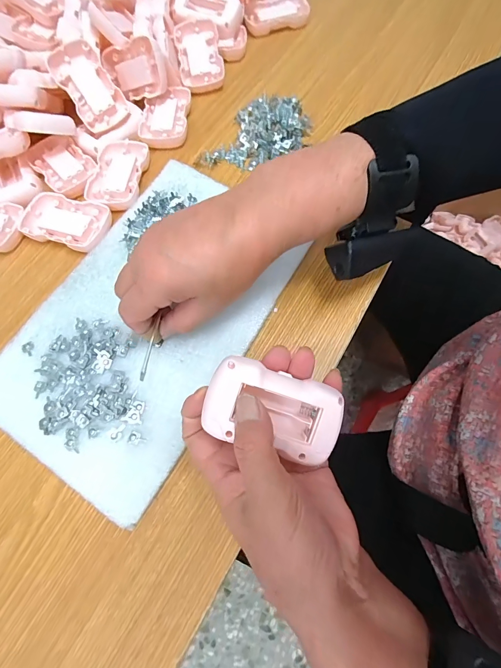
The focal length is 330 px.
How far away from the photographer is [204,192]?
350 mm

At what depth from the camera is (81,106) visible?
15.04 inches

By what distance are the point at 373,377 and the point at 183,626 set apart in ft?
3.047

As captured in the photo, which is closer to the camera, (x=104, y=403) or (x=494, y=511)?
(x=494, y=511)

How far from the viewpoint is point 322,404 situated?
0.676ft

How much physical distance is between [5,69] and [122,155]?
0.150 m

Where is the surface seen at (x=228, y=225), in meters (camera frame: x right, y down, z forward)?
(-0.014, -0.071, 0.219)

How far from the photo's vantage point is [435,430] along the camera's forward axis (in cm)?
31.1

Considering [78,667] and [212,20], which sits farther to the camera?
[212,20]

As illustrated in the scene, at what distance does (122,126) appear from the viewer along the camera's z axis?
1.291 feet

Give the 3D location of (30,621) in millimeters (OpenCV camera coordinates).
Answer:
(-151, 198, 231)

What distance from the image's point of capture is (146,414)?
0.269 meters

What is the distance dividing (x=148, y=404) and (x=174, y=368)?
0.035 meters

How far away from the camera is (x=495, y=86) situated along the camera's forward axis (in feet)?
0.782

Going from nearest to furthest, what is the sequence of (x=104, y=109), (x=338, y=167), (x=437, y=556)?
(x=338, y=167) < (x=437, y=556) < (x=104, y=109)

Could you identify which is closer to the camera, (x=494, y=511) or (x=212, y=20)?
(x=494, y=511)

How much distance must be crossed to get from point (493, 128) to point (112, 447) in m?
0.375

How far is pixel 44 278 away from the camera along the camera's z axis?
0.335 m

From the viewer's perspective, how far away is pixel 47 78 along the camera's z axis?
37.2cm

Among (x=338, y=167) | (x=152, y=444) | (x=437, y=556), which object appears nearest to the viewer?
(x=338, y=167)

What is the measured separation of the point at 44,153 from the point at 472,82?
42.3cm

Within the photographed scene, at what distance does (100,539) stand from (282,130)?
17.03 inches

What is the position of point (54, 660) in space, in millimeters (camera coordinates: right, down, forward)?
(-131, 219, 224)
